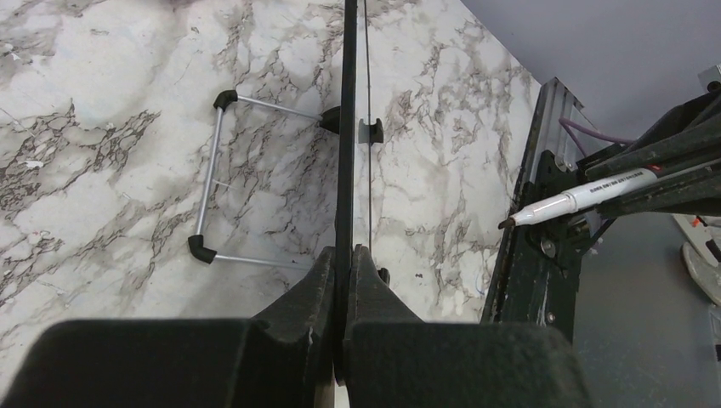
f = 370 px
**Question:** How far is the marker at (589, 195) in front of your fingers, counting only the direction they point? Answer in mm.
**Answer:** About 22 millimetres.

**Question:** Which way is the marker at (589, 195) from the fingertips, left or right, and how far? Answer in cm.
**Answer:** 10 centimetres right.

